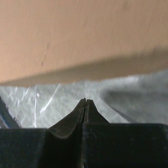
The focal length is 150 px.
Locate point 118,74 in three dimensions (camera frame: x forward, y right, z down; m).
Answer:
(0.118, 0.028, -0.007)

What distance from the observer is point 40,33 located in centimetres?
9.9

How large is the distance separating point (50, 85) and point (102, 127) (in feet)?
0.65

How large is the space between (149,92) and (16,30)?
0.386 feet

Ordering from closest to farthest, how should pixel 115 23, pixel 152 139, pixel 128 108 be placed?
pixel 152 139, pixel 115 23, pixel 128 108

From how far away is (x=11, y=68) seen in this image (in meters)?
0.15

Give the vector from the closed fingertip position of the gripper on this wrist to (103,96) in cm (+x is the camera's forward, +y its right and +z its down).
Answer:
(0.7, 1.7, -0.5)

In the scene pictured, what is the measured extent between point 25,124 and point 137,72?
297 millimetres

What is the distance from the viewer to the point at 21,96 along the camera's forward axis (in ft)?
1.03

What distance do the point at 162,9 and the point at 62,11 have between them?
0.05 metres

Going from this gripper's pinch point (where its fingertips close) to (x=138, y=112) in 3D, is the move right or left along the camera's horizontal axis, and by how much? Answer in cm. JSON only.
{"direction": "right", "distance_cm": 4.5}

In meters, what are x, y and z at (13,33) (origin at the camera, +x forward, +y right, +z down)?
(0.127, -0.057, -0.041)

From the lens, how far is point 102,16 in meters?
0.06

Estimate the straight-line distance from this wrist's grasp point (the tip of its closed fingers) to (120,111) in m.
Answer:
0.03

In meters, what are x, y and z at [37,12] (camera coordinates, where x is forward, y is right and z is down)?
(0.096, -0.029, -0.045)

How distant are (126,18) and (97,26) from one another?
1.4 centimetres

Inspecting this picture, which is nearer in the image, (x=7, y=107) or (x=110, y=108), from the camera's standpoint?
(x=110, y=108)

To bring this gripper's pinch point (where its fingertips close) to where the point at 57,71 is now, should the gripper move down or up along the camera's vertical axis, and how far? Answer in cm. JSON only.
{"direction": "up", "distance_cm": 2.6}

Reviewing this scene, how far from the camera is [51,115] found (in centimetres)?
24.4

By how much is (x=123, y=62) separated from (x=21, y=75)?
95 millimetres

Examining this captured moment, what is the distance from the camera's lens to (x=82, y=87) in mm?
177

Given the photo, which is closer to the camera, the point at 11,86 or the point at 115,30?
the point at 115,30

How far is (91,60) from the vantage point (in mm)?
73

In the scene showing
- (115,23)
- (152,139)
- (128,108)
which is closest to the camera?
(152,139)

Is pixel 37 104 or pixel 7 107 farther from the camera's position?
pixel 7 107

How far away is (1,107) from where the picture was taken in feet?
1.43

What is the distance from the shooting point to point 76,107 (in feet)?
0.37
